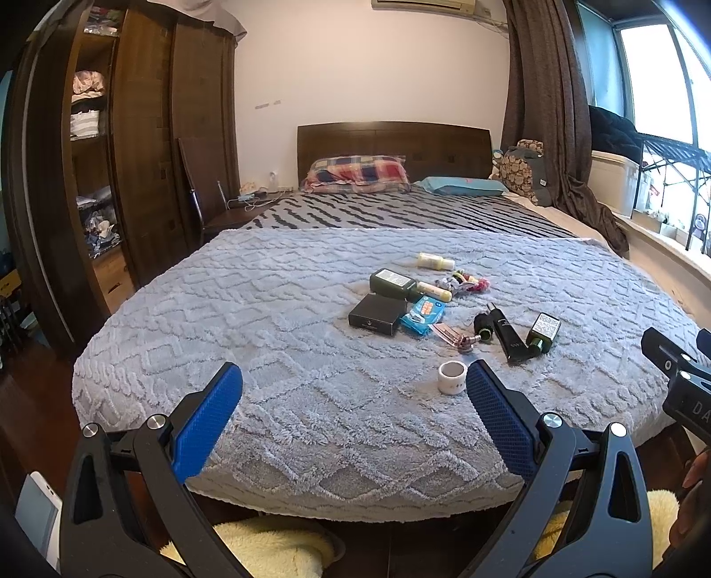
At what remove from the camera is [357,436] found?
250 mm

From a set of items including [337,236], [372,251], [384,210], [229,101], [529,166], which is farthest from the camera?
[229,101]

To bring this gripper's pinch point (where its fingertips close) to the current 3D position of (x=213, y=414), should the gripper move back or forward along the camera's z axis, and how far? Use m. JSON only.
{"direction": "back", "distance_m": 0.051}

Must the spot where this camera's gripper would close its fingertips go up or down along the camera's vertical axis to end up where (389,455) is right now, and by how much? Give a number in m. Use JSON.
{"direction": "down", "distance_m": 0.132}

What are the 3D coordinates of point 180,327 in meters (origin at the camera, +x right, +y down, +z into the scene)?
(-0.307, 0.070, 0.402)

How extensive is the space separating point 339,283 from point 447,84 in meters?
2.022

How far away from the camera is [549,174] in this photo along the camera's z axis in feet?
4.316

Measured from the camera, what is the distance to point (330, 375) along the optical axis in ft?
1.057

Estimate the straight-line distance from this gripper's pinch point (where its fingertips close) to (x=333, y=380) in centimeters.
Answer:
20.2

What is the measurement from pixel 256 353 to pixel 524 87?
93.04 inches

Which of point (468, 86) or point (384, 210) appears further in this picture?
point (468, 86)

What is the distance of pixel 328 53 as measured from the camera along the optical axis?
1.540 metres

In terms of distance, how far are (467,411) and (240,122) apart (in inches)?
95.27

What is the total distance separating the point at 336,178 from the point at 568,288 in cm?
144.3

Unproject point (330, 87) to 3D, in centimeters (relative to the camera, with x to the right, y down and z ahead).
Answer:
(-20.0, -151.9, 168.6)

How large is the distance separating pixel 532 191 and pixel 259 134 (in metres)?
2.070

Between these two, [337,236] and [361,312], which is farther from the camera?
[337,236]

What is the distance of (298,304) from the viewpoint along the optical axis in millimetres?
467

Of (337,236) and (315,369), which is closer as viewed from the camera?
(315,369)

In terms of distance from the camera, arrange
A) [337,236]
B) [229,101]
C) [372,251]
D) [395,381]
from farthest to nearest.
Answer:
1. [229,101]
2. [337,236]
3. [372,251]
4. [395,381]

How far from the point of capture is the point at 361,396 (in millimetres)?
292

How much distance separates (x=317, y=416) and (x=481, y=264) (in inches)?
20.14

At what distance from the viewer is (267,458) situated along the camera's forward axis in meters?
0.227

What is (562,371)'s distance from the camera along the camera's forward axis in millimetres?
281

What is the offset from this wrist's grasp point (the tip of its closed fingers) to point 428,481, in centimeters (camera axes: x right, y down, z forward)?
(7.0, 15.4, 8.0)

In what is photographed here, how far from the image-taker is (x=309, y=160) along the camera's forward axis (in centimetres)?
187.6

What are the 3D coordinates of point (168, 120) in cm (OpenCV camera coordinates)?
(-110.9, -98.0, 110.5)
